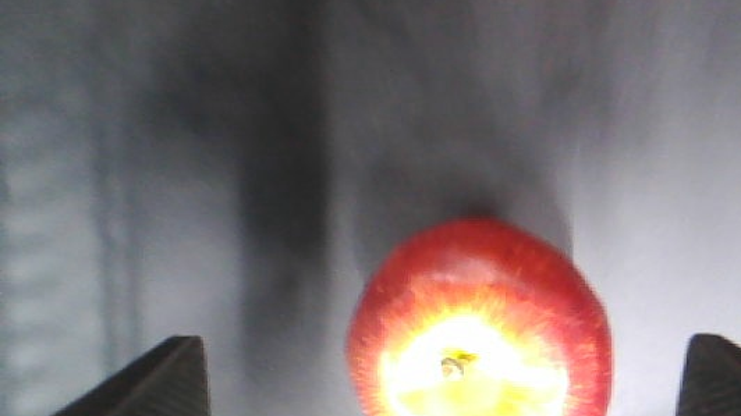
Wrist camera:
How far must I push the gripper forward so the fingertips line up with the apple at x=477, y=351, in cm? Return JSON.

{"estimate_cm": 4.5}

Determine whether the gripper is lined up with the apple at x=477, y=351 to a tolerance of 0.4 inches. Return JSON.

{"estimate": false}

